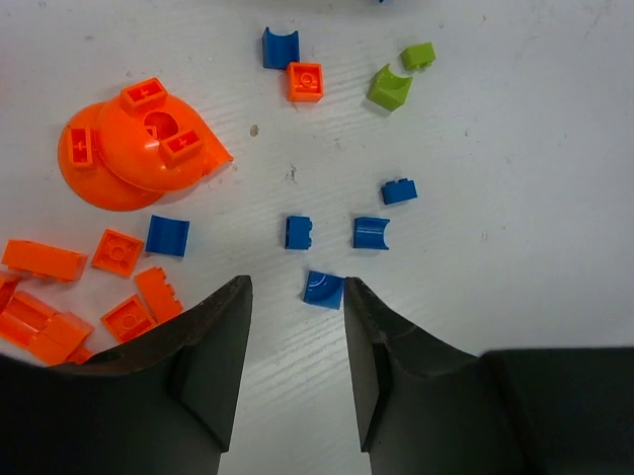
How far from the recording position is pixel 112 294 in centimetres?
16.6

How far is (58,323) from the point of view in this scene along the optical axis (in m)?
0.147

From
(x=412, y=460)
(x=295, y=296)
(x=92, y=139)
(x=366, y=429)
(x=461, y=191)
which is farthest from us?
(x=461, y=191)

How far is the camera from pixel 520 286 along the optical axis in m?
0.238

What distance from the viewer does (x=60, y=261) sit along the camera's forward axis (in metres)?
0.148

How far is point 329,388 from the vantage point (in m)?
0.196

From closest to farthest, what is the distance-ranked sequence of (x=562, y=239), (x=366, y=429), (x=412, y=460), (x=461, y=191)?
(x=412, y=460) → (x=366, y=429) → (x=461, y=191) → (x=562, y=239)

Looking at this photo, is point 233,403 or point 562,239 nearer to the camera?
point 233,403

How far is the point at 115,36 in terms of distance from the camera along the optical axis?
0.171 meters

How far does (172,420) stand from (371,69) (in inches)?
7.71

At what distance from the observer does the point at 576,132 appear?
26.0cm

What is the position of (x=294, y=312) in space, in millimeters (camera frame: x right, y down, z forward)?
(-11, 36, 192)

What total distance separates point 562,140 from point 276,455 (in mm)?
254

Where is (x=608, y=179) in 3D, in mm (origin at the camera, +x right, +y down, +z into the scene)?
(199, -39, 268)

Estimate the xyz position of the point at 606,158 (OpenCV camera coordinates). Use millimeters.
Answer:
(198, -54, 268)

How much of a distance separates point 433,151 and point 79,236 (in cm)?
18.1

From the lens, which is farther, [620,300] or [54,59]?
[620,300]

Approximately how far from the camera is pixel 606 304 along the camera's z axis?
10.30 inches

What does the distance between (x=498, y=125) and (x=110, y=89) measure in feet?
0.689

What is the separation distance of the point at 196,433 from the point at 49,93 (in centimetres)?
15.5

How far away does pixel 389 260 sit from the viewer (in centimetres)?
21.0

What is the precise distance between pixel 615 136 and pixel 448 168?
0.472 ft

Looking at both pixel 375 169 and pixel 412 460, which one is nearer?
pixel 412 460
